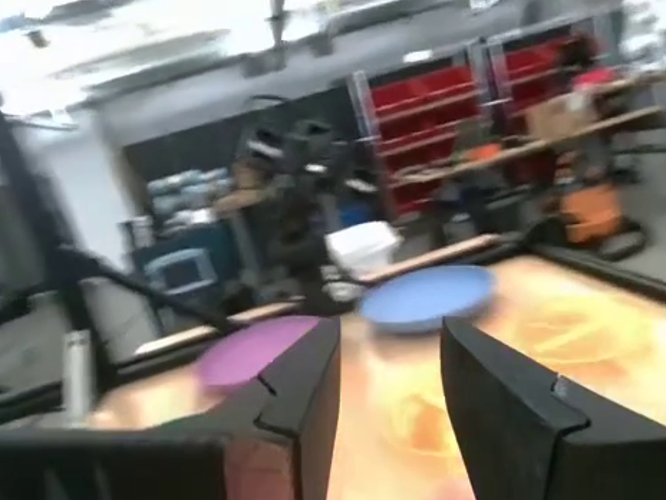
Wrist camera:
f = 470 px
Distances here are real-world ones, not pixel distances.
the point at column 88, row 334 → the point at column 487, row 288 length:
56.1 centimeters
the point at column 88, row 334 depth:
66.9 centimeters
viewer distance to the point at column 335, row 39:
411.7 centimeters
camera proximity the point at column 567, row 283 vs the point at column 145, row 66:
the point at column 567, row 283
